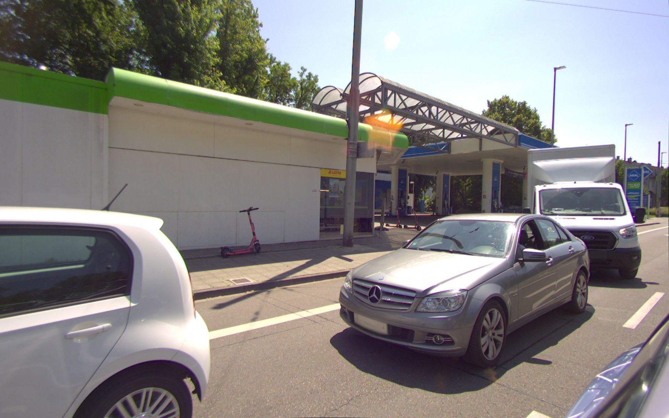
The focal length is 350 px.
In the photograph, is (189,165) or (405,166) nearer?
(189,165)

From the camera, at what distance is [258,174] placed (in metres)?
10.3

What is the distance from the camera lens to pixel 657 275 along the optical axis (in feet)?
25.7

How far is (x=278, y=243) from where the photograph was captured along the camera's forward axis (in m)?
10.7

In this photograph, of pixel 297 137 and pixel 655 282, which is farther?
pixel 297 137

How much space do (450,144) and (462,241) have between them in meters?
20.0

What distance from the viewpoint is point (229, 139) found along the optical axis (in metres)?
9.64

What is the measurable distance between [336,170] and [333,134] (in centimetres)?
177

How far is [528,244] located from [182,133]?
26.3 feet

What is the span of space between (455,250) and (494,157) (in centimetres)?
2331

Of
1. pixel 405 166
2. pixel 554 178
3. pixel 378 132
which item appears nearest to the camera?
pixel 554 178

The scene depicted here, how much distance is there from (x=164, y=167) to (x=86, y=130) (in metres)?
1.75

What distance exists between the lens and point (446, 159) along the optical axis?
27.3 m

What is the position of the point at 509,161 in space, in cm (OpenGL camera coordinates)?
(1471, 341, -2830)

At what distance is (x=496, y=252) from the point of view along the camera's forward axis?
4.77 m

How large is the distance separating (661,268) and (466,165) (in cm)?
2407

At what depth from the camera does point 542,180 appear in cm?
1029

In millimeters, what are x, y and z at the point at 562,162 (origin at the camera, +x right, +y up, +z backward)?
(6625, 1170, -9857)

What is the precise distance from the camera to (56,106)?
704 cm

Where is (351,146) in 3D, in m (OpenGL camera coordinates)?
(0.68, 1.77, -10.89)

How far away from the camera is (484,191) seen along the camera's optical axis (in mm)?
25969

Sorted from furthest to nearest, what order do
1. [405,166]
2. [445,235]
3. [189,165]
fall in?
[405,166] > [189,165] > [445,235]

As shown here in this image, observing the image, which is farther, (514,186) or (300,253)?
(514,186)
